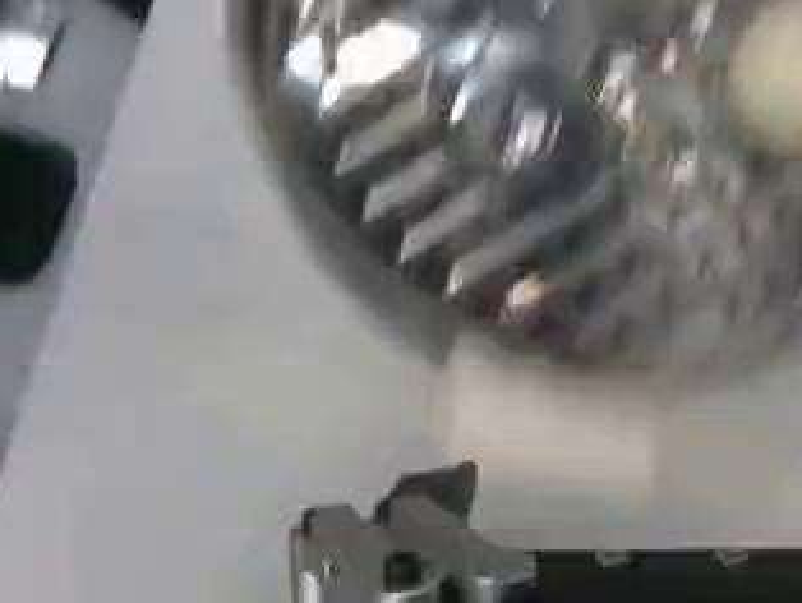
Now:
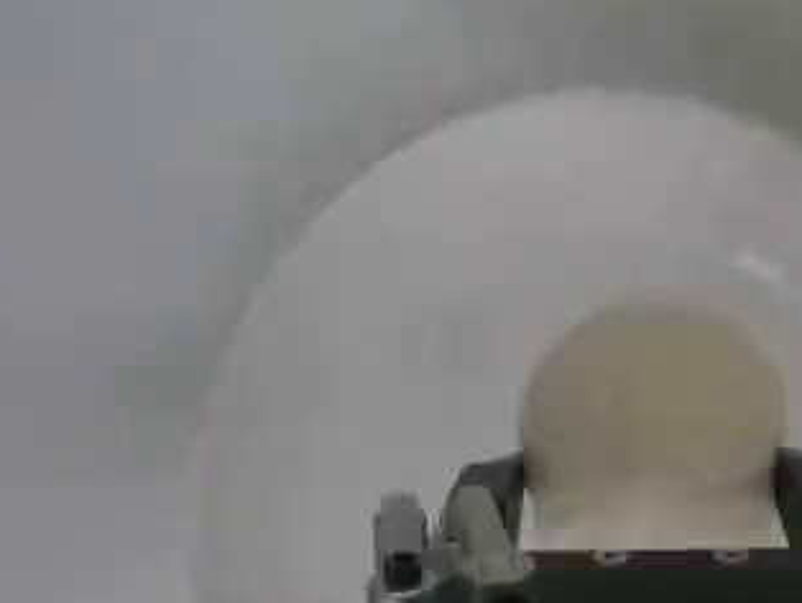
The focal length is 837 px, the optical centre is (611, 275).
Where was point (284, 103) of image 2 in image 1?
[248, 540]
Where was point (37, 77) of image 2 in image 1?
[79, 520]
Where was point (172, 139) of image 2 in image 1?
[166, 565]
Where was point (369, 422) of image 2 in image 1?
out of view
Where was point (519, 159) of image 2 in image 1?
hidden
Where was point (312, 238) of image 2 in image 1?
out of view
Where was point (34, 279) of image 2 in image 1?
out of view
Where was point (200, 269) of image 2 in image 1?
out of view
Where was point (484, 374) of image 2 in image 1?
out of view
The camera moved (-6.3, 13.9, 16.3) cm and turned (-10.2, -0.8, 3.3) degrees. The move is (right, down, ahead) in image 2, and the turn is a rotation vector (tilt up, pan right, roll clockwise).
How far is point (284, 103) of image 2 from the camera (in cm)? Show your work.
In image 1: (248, 540)
Lens distortion: small
Corrected for the turn = (248, 540) rotated by (10.2, 0.8, -3.3) degrees = (287, 401)
Shift in y = 401 - 103 = 298 px
Pixels from centre = 401 - 275 = 126 px
Depth = (focal length × move down - pixels from centre × move ahead) / shift = (837 × 13.9 - 126 × 16.3) / 298 = (11634.3 - 2053.8) / 298 = 9580.5 / 298 = 32.1 cm
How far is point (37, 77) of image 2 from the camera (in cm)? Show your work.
In image 1: (79, 520)
Lens distortion: too large to triangulate
Estimated depth ≈ 30.2 cm
